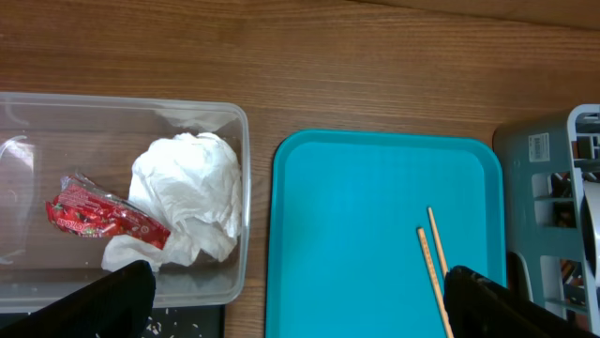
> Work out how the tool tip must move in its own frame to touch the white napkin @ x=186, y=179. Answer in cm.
The TCP reaches the white napkin @ x=186, y=179 after a tool-frame translation of 13.1 cm left, 9.0 cm down and 23.6 cm forward.
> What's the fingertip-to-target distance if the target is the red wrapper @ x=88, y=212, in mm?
Estimated at 322 mm.
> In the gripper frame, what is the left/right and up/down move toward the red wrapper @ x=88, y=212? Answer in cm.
To line the gripper up with the red wrapper @ x=88, y=212 in its own frame, it should move 22.8 cm left and 11.1 cm down.
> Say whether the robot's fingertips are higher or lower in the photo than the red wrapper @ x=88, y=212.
The robot's fingertips are lower in the photo.
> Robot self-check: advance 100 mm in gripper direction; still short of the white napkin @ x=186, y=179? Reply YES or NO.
YES
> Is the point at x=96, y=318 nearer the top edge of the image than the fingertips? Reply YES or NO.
NO.
